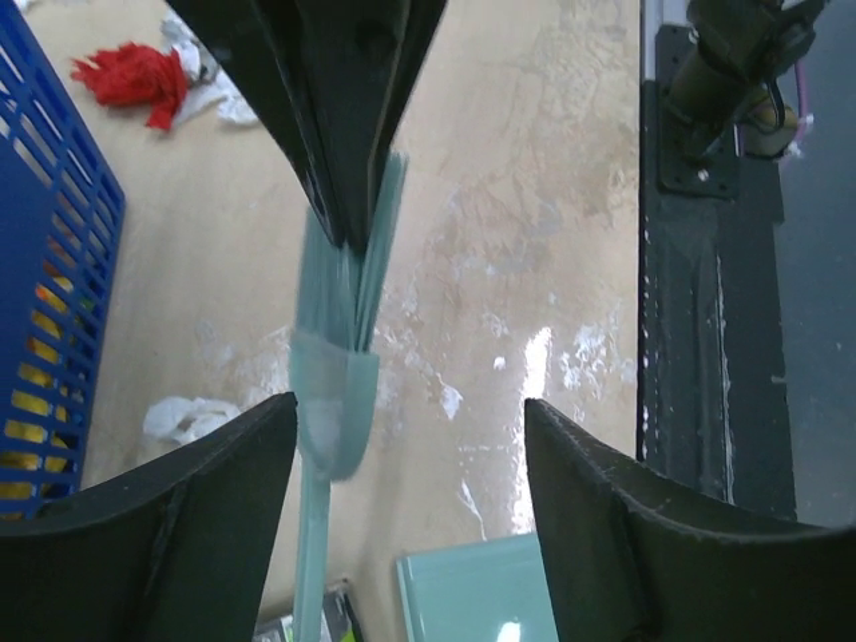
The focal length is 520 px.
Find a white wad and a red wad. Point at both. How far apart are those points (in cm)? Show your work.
White wad: at (189, 419), depth ≈ 34.8 cm
Red wad: at (135, 79), depth ≈ 42.7 cm
Offset across the image ≈ 27.9 cm
Depth offset = 42.7 - 34.8 = 7.9 cm
Straight-line distance = sqrt(offset across the image^2 + depth offset^2) = sqrt(27.9^2 + 7.9^2) = 29.0 cm
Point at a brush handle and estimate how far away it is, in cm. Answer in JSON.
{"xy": [317, 537], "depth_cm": 17.5}
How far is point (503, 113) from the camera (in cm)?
48.3
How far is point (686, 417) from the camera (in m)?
0.389
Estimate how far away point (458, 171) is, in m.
0.456
